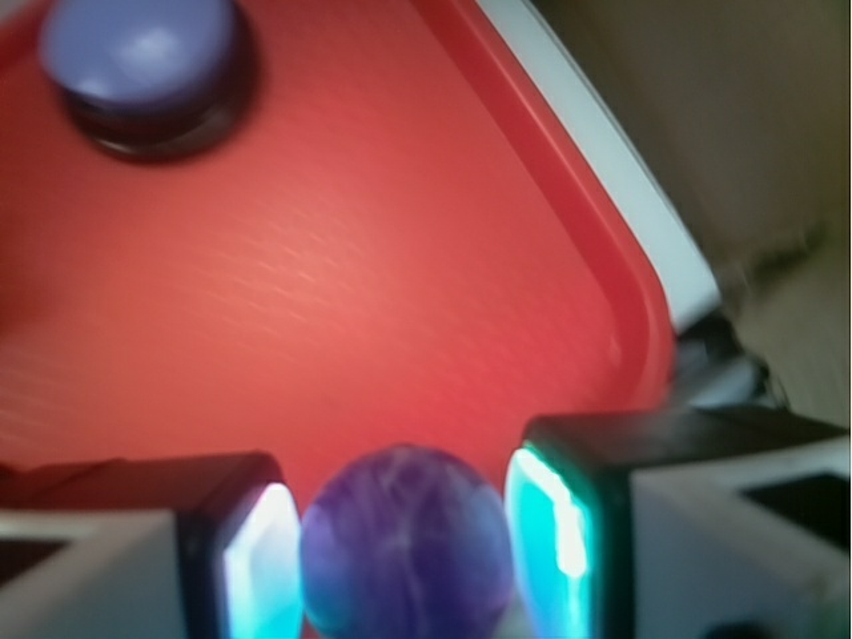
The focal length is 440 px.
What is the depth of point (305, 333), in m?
0.181
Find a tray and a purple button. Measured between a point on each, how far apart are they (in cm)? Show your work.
Tray: pixel (398, 305), depth ≈ 18.7 cm
Purple button: pixel (145, 60), depth ≈ 15.6 cm
Offset in the image plane ≈ 13.3 cm
Depth offset = 18.7 - 15.6 = 3.1 cm
Total distance = √(offset in the image plane² + depth offset²) = √(13.3² + 3.1²) = 13.7 cm
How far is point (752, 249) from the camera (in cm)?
19.6
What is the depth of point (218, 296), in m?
0.179
